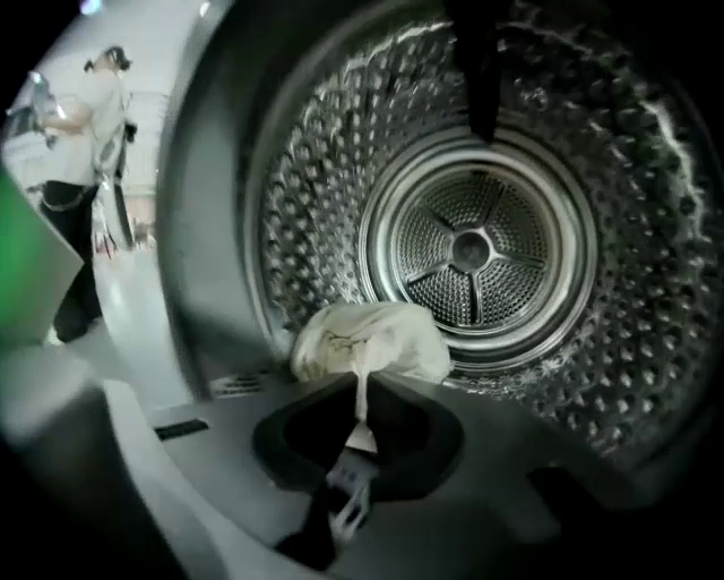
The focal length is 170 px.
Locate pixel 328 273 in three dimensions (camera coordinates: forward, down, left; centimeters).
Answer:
(40.0, -3.3, 7.7)

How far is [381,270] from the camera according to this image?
48.5 cm

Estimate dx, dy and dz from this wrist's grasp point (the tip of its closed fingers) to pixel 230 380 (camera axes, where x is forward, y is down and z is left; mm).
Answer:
(22, 36, 119)

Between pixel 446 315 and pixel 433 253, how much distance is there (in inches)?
6.63

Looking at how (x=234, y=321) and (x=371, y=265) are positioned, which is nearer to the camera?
(x=234, y=321)

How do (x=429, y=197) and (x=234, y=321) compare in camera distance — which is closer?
(x=234, y=321)

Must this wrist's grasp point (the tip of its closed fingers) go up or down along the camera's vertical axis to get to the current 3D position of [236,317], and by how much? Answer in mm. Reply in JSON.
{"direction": "up", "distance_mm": 23}

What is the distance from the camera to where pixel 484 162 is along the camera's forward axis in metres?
0.293

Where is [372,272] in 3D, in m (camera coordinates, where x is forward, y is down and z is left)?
(0.486, -0.044, -0.034)

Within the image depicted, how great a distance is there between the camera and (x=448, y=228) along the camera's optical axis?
38.9 centimetres

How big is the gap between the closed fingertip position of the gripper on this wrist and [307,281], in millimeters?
268

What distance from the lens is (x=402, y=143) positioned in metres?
0.341

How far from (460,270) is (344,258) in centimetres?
29.9

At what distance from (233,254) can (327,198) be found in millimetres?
260

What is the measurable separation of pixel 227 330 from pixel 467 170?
1.763 ft

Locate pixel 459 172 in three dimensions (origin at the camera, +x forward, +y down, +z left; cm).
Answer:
(33.9, -28.2, -24.3)

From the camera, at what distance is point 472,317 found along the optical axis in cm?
38.5

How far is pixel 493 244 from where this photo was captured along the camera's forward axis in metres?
0.333

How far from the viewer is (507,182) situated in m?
0.285

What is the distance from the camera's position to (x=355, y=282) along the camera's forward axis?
18.62 inches

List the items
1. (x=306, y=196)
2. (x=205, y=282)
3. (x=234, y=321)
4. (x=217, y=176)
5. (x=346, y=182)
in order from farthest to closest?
1. (x=346, y=182)
2. (x=306, y=196)
3. (x=234, y=321)
4. (x=205, y=282)
5. (x=217, y=176)

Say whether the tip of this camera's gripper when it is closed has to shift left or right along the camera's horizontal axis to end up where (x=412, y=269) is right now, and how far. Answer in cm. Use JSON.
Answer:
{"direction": "right", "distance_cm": 15.0}

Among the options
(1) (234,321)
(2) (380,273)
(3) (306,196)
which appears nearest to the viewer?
(1) (234,321)

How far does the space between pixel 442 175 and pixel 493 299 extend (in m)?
0.334

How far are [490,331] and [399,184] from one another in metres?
0.445

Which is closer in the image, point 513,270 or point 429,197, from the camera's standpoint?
point 513,270

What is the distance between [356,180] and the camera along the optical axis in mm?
370
